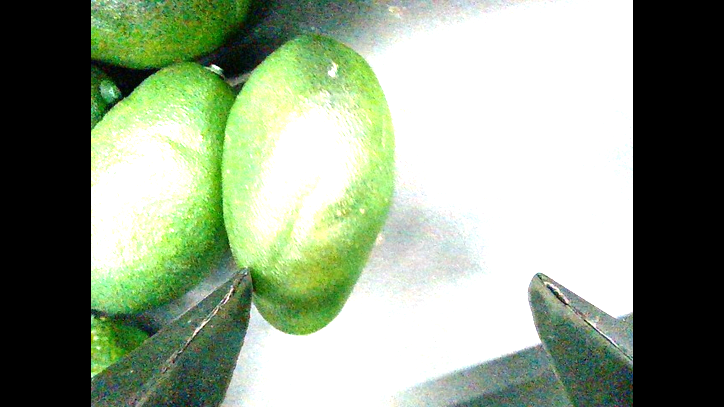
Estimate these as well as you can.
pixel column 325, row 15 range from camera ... 14.3 centimeters
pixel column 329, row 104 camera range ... 8.4 centimeters
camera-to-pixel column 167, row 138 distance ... 10.0 centimeters
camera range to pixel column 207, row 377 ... 7.7 centimeters
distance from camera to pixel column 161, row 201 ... 10.0 centimeters
